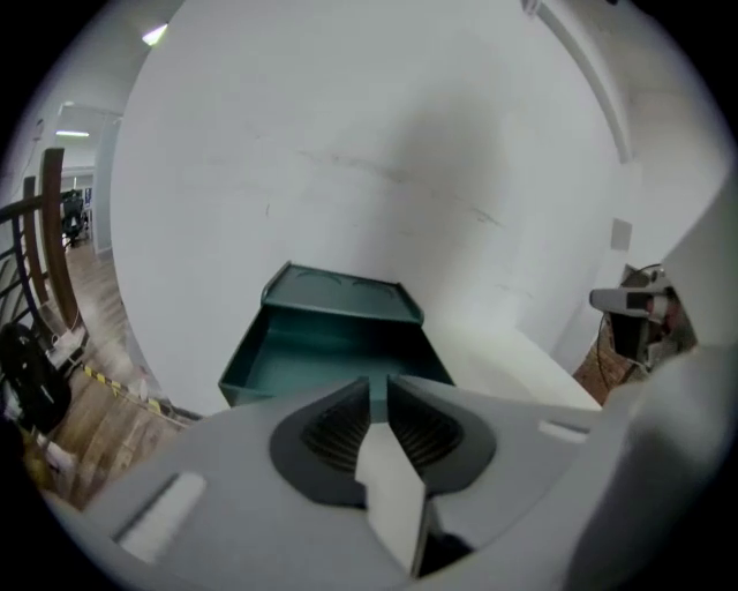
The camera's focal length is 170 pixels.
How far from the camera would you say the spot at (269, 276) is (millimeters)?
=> 315 mm.
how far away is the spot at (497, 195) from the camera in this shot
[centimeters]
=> 32 cm.
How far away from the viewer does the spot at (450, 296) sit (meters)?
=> 0.42 m.
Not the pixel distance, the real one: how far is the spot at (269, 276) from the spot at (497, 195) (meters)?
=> 0.54 m.
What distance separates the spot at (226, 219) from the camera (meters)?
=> 0.25 m.
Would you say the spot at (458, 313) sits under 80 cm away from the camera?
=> Yes.
